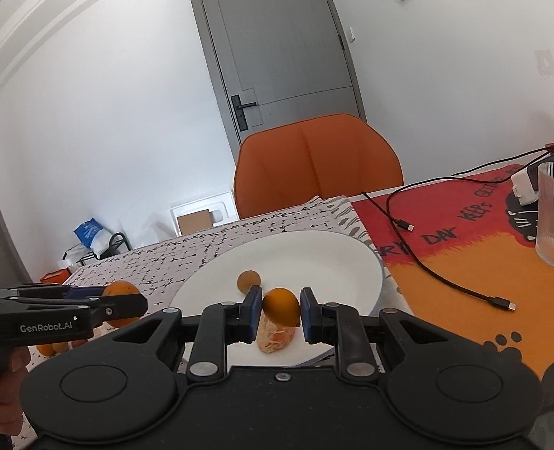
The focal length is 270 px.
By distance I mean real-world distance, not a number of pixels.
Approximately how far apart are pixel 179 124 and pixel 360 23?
1.270 meters

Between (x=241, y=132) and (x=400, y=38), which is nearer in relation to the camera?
(x=400, y=38)

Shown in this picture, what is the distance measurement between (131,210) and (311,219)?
1.782m

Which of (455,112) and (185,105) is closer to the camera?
(455,112)

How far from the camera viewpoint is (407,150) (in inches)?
45.29

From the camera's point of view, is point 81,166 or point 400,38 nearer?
point 400,38

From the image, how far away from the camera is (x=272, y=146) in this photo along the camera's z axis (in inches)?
29.31

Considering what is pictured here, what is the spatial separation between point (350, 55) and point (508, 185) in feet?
4.773

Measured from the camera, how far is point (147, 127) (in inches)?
62.22

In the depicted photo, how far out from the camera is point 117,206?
177.7 cm

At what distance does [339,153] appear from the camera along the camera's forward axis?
0.755 m

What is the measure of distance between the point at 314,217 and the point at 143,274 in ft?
1.014

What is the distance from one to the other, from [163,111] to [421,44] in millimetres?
1531

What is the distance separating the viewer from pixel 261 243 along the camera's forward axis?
0.323 metres

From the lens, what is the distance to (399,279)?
10.10 inches

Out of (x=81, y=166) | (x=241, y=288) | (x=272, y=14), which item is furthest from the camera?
(x=81, y=166)

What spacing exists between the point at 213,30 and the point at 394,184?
1508 mm

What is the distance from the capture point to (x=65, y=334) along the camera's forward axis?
0.369ft

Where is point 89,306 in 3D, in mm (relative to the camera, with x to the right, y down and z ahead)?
(-123, 53, 137)

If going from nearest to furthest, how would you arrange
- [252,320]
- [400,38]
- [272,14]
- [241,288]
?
[252,320]
[241,288]
[400,38]
[272,14]

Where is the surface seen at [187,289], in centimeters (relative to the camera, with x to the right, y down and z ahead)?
(-9.8, 7.0, 27.5)

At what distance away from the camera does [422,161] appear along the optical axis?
1.041m

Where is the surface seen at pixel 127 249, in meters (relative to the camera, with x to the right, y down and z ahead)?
(-1.173, 0.186, 1.858)
